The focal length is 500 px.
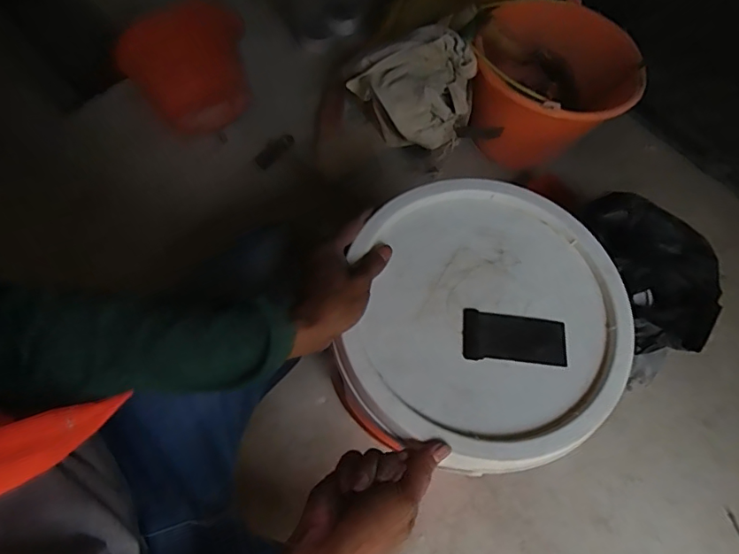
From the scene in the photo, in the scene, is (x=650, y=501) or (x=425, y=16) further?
(x=425, y=16)

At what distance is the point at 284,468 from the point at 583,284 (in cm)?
52.0

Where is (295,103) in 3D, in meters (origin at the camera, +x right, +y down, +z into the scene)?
(-0.162, -0.376, 1.077)

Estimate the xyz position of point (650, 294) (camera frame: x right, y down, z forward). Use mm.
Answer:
(418, 26, 759)

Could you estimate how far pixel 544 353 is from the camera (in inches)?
20.13

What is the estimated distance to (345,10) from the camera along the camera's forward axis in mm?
1154

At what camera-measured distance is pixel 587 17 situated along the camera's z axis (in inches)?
36.95

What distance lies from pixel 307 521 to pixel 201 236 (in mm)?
698

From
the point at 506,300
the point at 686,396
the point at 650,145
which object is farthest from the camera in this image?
the point at 650,145

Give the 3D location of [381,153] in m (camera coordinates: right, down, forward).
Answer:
(0.023, -0.238, 0.959)

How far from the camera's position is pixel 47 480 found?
13.97 inches

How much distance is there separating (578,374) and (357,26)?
0.89 metres

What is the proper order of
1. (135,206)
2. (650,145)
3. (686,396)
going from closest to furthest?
(686,396) < (135,206) < (650,145)

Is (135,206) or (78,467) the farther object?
(135,206)

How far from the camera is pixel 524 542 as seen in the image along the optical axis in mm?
782

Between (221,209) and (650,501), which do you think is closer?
(650,501)

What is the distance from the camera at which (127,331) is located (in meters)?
0.39

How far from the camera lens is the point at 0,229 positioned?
872 millimetres

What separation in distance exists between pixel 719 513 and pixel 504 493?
13.44 inches

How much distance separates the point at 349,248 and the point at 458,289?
0.13m

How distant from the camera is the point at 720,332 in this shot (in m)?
0.92

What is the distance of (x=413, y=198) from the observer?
21.83 inches

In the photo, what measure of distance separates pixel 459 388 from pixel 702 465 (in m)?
0.59
